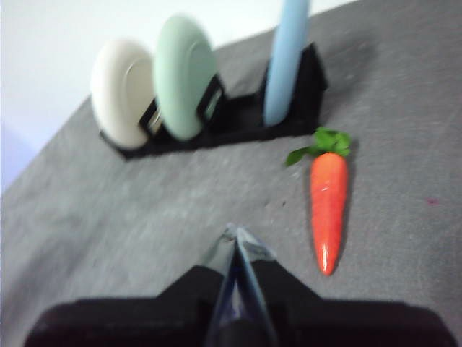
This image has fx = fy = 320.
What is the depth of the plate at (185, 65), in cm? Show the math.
Real span ≈ 17.6 cm
Opposite edges: (177, 139), (191, 20)
Span in pixels = sqrt((191 - 177)^2 + (139 - 20)^2) = 120 px
Distance from the camera = focal length * real span / span in pixels = 320 * 17.6 / 120 = 46.9 cm
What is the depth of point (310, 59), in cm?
45.3
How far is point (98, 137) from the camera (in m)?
0.788
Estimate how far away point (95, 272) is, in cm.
47.4
